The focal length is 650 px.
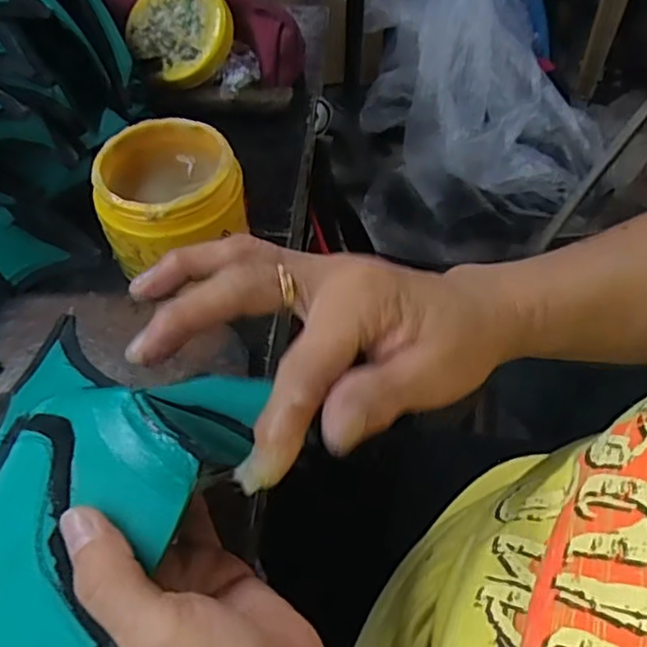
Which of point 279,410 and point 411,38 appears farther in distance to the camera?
point 411,38

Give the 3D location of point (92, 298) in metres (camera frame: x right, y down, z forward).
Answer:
(-0.152, -0.017, 0.425)

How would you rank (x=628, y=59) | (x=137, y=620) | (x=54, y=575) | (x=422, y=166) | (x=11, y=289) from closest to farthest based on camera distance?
1. (x=137, y=620)
2. (x=54, y=575)
3. (x=11, y=289)
4. (x=422, y=166)
5. (x=628, y=59)

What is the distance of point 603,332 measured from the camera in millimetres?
321

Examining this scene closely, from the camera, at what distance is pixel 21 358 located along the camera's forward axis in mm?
402

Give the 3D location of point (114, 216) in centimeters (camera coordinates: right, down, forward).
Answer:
(-12.7, -6.5, 39.1)

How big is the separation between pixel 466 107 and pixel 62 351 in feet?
4.03

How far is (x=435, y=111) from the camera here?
1.39 metres

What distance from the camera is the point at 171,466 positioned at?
24.6 cm

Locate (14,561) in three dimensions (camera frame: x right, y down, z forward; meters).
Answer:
(-0.114, 0.088, 0.238)

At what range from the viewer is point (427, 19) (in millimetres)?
1464

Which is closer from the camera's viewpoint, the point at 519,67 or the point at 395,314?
the point at 395,314

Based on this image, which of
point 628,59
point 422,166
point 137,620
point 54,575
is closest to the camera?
point 137,620

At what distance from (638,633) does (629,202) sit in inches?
53.93

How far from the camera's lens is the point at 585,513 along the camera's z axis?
240 mm

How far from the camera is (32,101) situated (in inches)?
17.17

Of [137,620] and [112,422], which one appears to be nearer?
[137,620]

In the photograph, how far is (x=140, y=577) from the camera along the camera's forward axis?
22.0 cm

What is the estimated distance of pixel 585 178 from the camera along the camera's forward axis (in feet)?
4.49

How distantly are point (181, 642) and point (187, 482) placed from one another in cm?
5.7

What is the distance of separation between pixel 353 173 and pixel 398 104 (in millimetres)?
211

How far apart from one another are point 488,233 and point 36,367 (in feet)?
3.57

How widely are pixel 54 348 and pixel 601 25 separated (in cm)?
154.2
